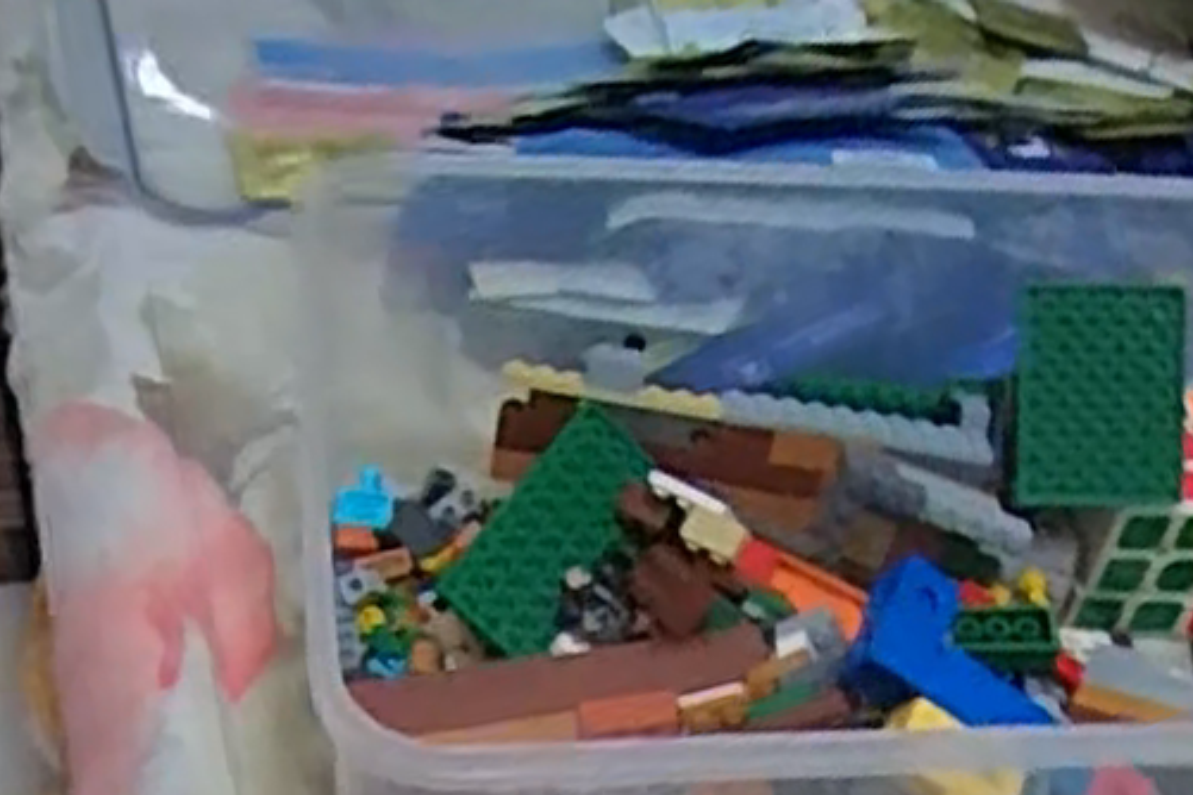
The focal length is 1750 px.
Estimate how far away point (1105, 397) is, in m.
0.504
